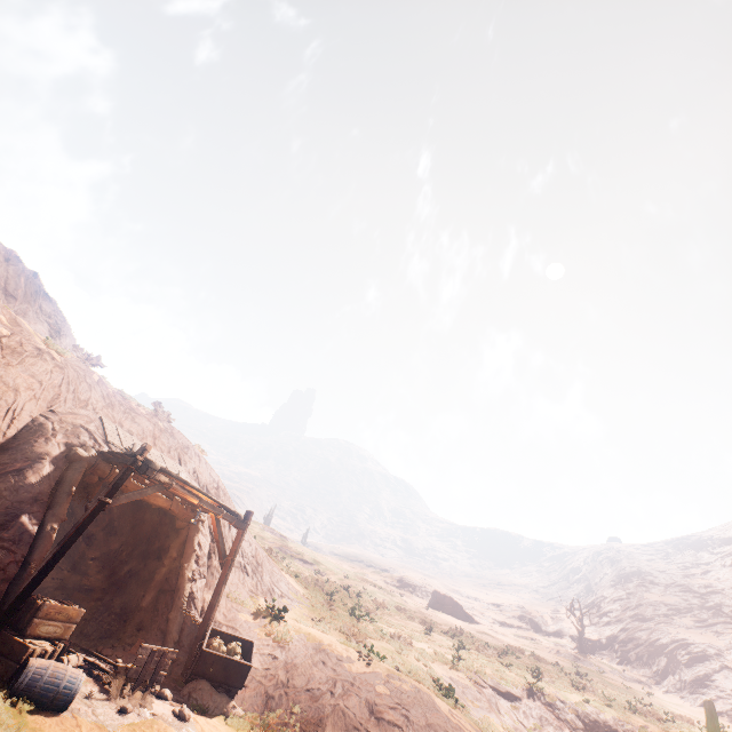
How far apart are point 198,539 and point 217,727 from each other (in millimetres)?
5940

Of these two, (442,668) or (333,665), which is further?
(442,668)

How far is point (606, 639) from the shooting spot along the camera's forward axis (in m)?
49.2

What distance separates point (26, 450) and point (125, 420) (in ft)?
16.2

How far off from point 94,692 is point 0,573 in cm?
326

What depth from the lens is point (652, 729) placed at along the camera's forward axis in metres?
19.1

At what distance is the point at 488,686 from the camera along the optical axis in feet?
62.1

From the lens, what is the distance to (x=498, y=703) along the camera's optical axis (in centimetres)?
1794

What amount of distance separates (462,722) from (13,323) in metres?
20.2

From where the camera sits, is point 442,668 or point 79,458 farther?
point 442,668

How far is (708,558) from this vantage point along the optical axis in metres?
66.1

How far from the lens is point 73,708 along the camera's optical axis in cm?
695

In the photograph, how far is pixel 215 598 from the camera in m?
11.6

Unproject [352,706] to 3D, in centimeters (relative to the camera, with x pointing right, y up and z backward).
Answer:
(-37, -969, -1042)

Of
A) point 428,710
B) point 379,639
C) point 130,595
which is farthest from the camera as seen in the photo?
point 379,639

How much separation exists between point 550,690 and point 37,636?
984 inches

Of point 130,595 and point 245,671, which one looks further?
point 130,595

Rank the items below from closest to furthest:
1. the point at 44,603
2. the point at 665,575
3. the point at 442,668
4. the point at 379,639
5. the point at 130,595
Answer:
1. the point at 44,603
2. the point at 130,595
3. the point at 379,639
4. the point at 442,668
5. the point at 665,575

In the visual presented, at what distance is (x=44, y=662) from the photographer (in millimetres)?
6844

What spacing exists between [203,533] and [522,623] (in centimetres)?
6171

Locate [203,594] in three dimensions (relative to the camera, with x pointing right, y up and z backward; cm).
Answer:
(-579, -810, -1299)

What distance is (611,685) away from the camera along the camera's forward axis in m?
31.4

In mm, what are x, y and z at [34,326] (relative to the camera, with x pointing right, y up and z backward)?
(-33162, 3952, -36656)
